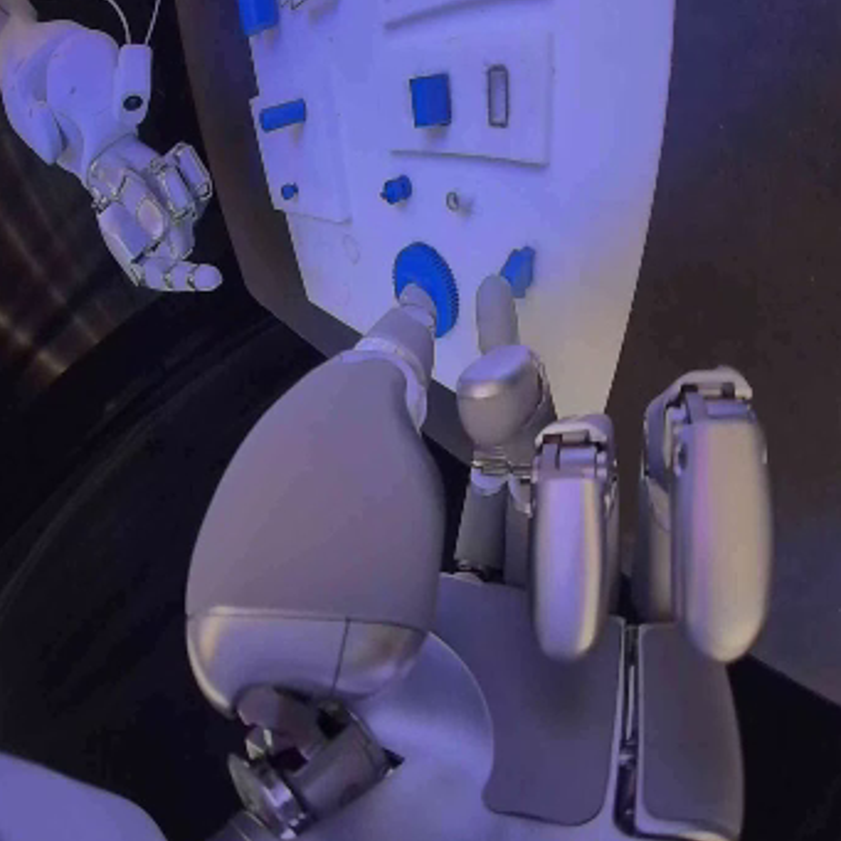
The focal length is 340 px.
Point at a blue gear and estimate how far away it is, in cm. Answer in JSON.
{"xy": [418, 262], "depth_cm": 23.3}
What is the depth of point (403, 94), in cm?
17.4
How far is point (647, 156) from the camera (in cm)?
11.7
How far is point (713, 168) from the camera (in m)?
0.10
